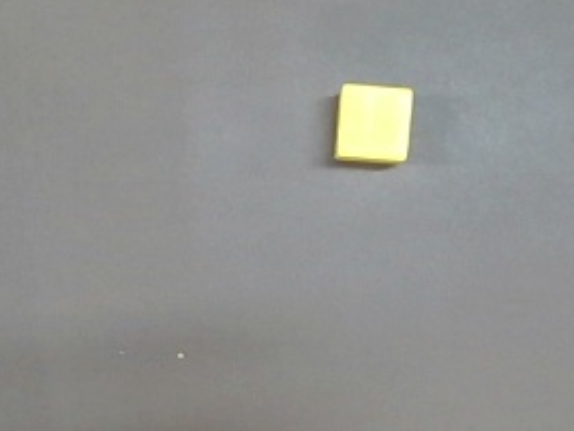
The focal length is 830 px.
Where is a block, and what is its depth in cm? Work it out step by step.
Position in the image: (371, 123)
Endpoints: (370, 166), (376, 85)
Span in the image = sqrt((376 - 370)^2 + (166 - 85)^2) = 81 px
Physical span: about 5.6 cm
Depth = focal length * physical span / span in the image = 830 * 5.6 / 81 = 57.4 cm
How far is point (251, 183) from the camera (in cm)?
62.4
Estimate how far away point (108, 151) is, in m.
0.623
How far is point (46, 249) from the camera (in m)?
0.632
